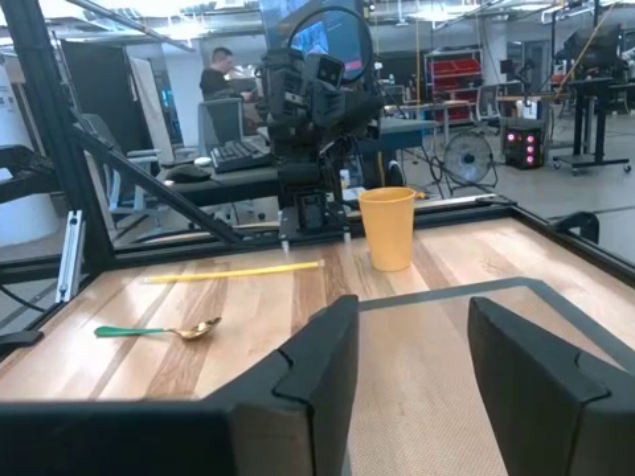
[request] Horizontally in the camera view, the space between the yellow cup and the green handle lies on which side of the yellow cup, right or left?
[reply] left
[request] If this photo were rotated 90 degrees clockwise, would the green handle end up above or below the yellow cup?
[reply] above
[request] After applying np.flipud to the image, which would appear lower, the green handle or the yellow cup?
[reply] the yellow cup
[request] Which of the green handle or the yellow cup survives longer if the picture is cropped upward from its bottom?
[reply] the yellow cup
